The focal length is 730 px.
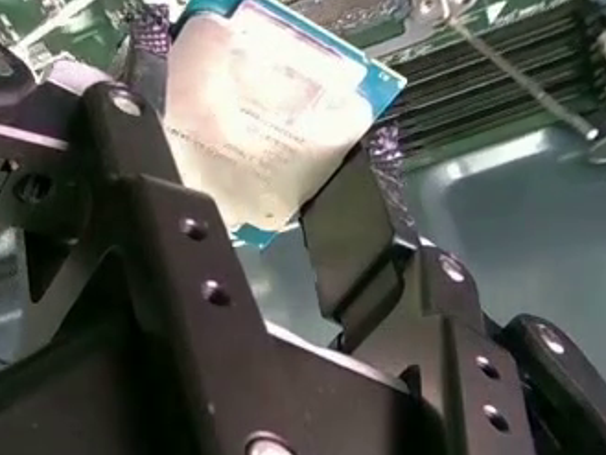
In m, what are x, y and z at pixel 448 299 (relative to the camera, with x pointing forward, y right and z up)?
(0.118, 0.022, -0.011)

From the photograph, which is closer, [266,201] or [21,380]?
[21,380]

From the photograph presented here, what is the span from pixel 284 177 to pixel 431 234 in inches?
4.92

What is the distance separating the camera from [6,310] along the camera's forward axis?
0.318 m

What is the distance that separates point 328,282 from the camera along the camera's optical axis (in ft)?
0.468

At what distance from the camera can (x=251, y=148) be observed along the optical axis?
14.9 centimetres

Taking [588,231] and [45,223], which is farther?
[588,231]

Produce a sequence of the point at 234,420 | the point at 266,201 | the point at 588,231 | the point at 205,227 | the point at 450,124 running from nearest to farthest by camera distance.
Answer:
the point at 234,420, the point at 205,227, the point at 266,201, the point at 588,231, the point at 450,124

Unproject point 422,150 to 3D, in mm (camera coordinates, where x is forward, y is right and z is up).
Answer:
(281, 44, 29)

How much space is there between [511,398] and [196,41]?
0.263 feet

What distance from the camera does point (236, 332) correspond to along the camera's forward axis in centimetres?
7.5

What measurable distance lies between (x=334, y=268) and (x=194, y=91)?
0.043 meters

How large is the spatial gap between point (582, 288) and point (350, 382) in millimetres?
160

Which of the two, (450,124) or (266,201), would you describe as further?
(450,124)

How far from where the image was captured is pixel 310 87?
14.1 centimetres

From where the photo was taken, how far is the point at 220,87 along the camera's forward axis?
0.455ft

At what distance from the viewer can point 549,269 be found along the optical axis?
0.240 meters

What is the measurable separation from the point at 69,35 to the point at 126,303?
0.183 m

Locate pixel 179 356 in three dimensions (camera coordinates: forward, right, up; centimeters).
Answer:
(6.9, -1.2, -1.2)

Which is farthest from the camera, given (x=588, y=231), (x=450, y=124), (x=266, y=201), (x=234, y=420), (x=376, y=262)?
(x=450, y=124)

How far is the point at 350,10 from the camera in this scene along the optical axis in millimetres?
242

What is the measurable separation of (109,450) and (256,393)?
0.047ft

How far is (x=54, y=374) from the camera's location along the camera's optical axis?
0.220ft
